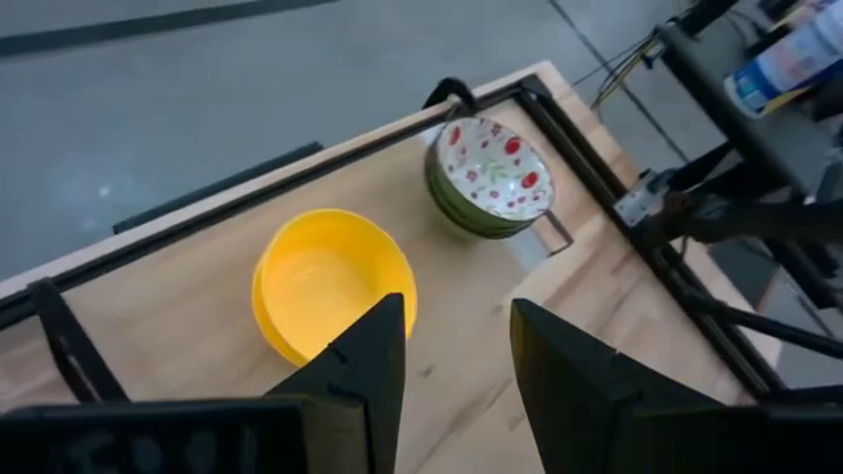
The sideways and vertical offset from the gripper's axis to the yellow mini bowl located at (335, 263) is 87 mm to the left and 85 mm down.
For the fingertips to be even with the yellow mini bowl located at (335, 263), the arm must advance 234 mm.
